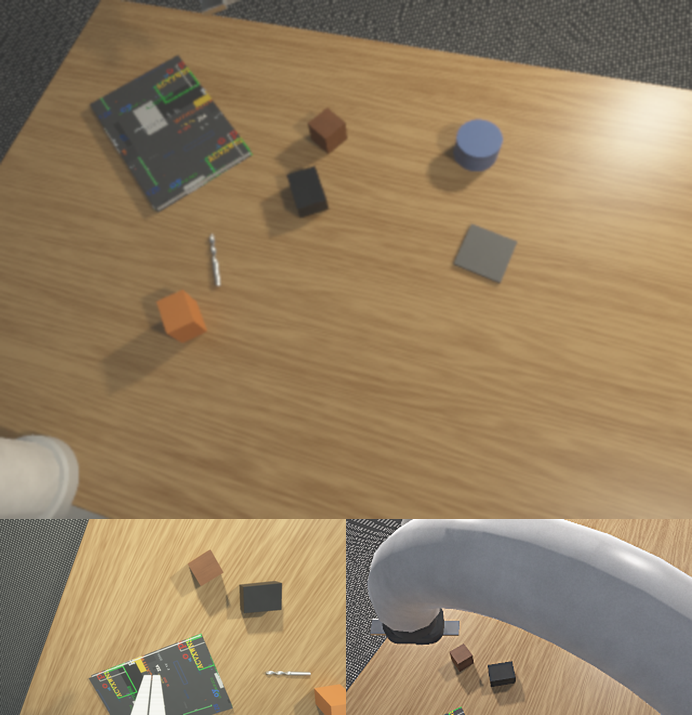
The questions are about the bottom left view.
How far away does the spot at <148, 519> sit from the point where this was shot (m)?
Estimated at 0.287 m.

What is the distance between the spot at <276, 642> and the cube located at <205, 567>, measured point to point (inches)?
Best guess: 6.3 in.

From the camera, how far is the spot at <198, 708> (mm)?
The depth is 349 mm.

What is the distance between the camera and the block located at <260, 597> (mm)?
279 mm from the camera.

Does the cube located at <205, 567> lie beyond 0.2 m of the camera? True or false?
True.

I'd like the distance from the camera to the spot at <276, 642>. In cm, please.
That's 31.9 cm.

